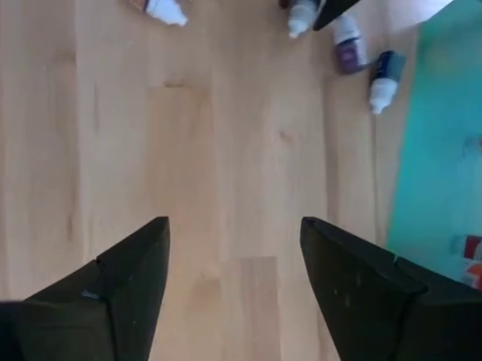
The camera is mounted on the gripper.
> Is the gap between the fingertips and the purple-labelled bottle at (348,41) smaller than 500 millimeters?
Yep.
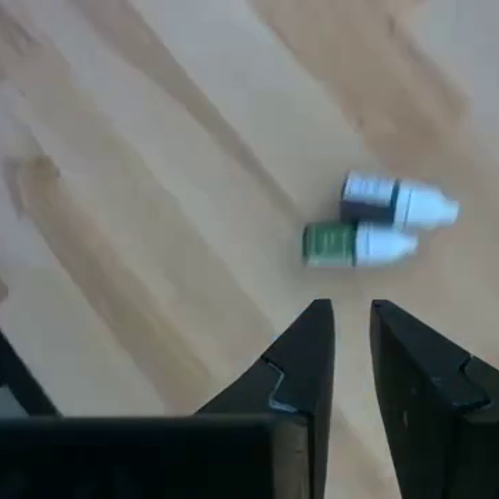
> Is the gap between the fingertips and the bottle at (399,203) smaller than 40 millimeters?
Nope.
